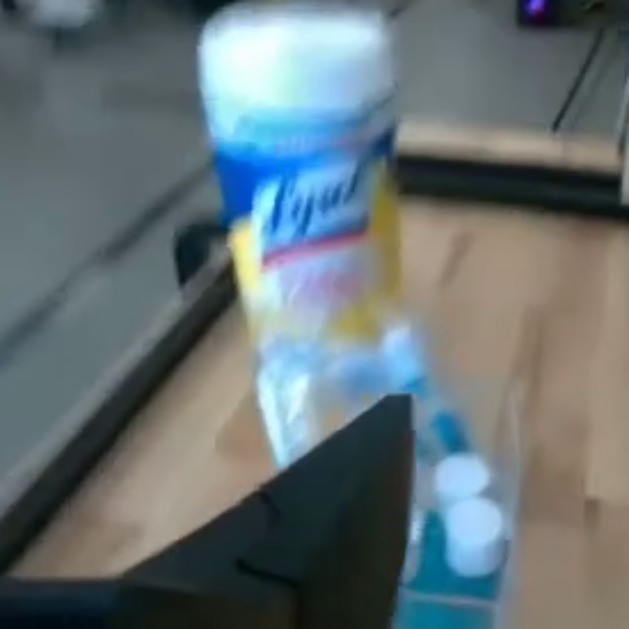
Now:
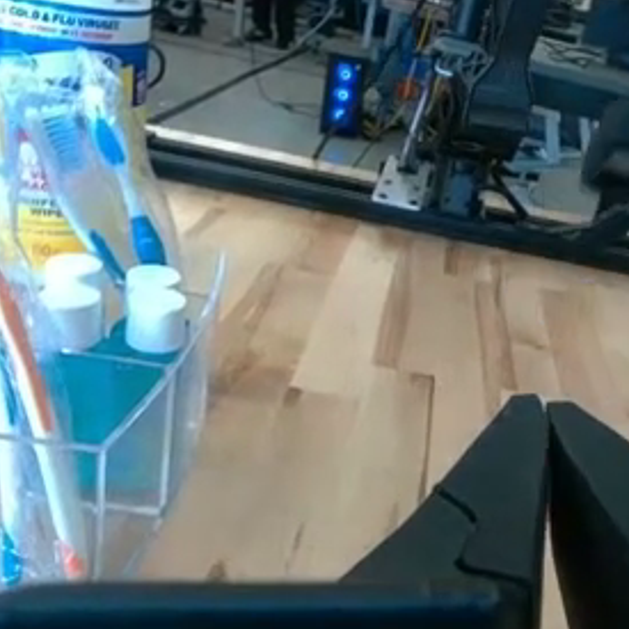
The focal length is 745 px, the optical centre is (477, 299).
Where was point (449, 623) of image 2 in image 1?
on the gripper
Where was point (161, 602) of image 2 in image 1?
on the gripper
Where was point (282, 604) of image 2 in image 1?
on the gripper
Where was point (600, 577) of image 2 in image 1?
on the gripper
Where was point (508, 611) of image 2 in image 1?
on the gripper
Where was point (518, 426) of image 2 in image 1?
on the gripper
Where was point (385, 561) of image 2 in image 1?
on the gripper
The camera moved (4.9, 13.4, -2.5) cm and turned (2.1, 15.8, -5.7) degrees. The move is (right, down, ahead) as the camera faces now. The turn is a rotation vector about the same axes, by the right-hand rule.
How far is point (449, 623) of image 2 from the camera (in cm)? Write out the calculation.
In image 1: it moves with the camera, so can't triangulate
Estimated depth ≈ 3.5 cm
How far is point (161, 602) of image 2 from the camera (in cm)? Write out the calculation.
In image 1: it moves with the camera, so can't triangulate
Estimated depth ≈ 3.5 cm
